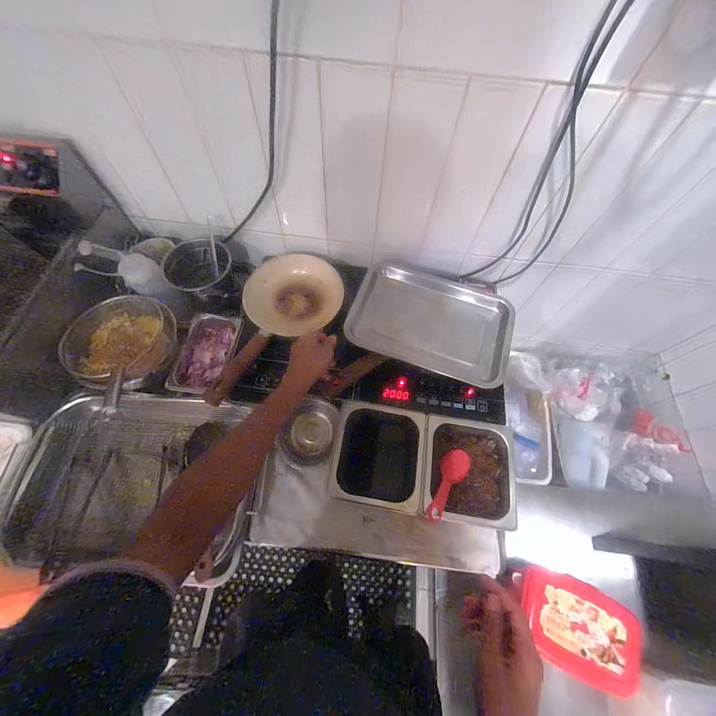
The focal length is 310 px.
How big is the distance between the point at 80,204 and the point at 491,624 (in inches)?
36.48

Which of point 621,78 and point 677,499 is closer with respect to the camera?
point 621,78

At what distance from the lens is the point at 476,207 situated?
22.88 inches

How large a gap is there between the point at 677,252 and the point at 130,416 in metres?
1.15

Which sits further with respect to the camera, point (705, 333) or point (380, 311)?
point (705, 333)

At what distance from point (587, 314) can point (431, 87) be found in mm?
748

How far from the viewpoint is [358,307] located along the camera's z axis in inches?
24.54

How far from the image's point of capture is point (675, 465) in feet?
2.69

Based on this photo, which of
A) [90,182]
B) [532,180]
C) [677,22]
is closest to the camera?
[677,22]

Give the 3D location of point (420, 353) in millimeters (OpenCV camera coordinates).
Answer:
(126, -9, 625)

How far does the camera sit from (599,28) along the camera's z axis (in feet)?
1.18

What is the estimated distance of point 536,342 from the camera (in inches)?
39.53

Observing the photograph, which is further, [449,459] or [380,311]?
[380,311]

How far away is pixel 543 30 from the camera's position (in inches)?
15.03

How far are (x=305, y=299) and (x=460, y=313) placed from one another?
329mm

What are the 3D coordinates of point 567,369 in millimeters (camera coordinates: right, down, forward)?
(662, 38, 980)

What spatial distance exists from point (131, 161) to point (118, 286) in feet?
0.90

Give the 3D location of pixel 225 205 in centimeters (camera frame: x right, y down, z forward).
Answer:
(-27.0, -31.0, 63.0)

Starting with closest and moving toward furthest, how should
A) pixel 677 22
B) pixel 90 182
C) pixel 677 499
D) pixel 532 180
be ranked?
pixel 677 22 → pixel 532 180 → pixel 90 182 → pixel 677 499

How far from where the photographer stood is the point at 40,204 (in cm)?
58.5

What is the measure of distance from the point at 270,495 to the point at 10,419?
54.0 cm

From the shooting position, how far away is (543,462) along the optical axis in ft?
2.79

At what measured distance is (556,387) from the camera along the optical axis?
95.3 cm
